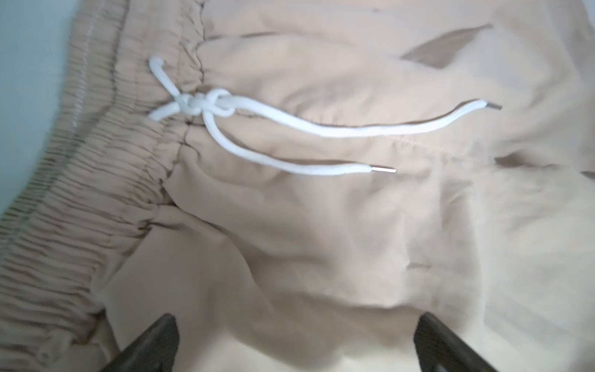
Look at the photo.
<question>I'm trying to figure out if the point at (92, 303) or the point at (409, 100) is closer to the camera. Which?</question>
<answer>point at (92, 303)</answer>
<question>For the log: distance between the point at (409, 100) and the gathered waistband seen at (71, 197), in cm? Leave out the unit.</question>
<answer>21.2</answer>
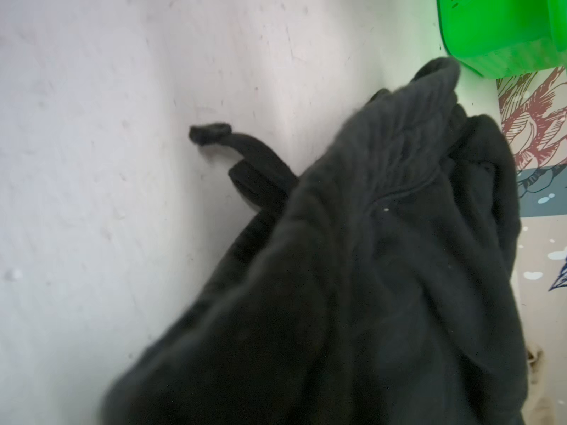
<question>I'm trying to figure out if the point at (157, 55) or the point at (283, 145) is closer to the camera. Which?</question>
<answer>point at (157, 55)</answer>
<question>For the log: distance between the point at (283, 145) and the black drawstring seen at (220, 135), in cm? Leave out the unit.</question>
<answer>3.7</answer>
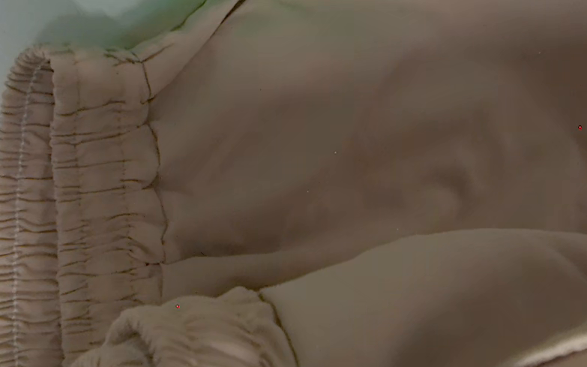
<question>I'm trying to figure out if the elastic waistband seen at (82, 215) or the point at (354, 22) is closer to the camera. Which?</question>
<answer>elastic waistband seen at (82, 215)</answer>
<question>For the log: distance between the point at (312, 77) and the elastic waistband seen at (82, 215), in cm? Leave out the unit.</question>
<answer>12.4</answer>
